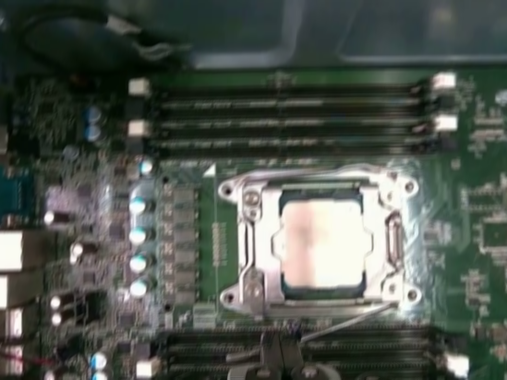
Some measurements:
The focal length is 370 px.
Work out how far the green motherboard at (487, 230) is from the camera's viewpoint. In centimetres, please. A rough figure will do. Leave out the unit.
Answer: 19
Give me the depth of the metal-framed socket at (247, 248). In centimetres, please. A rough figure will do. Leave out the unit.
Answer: 19
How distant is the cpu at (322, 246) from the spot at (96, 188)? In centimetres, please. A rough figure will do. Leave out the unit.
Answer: 12
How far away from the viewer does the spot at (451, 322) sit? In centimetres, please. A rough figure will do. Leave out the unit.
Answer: 19
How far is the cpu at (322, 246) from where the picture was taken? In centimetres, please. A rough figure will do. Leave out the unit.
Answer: 18
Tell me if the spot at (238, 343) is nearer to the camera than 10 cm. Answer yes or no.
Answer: no
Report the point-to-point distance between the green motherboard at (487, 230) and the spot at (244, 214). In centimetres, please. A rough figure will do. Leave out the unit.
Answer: 13
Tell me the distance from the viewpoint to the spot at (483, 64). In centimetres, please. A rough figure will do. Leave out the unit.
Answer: 20
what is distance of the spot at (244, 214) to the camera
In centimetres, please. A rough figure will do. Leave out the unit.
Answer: 19
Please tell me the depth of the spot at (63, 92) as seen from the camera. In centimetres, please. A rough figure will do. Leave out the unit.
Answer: 20
